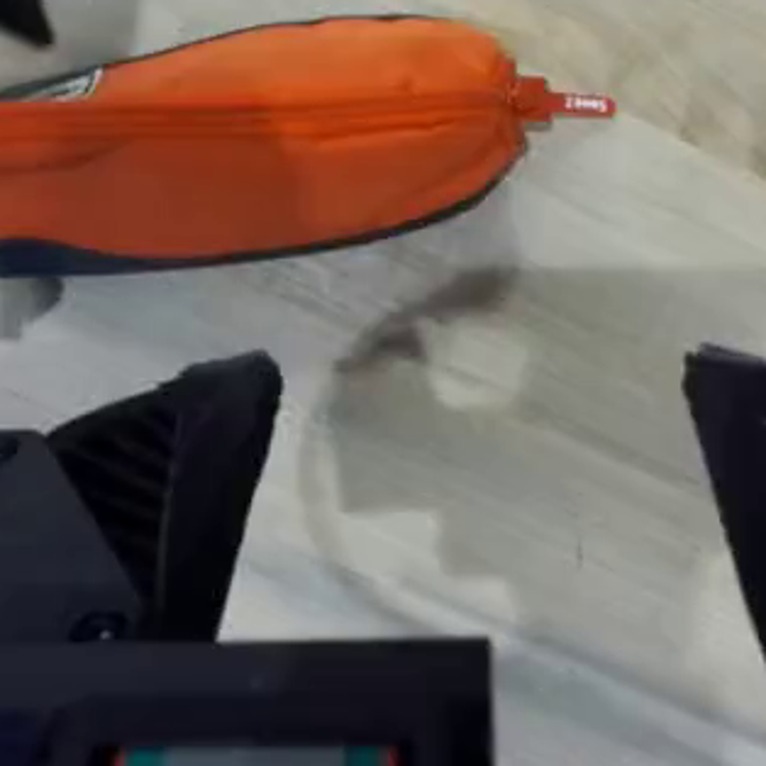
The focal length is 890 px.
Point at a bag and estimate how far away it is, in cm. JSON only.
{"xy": [306, 135], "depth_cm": 30.0}
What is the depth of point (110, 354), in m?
0.380
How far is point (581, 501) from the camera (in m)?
0.387
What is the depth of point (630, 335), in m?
0.387
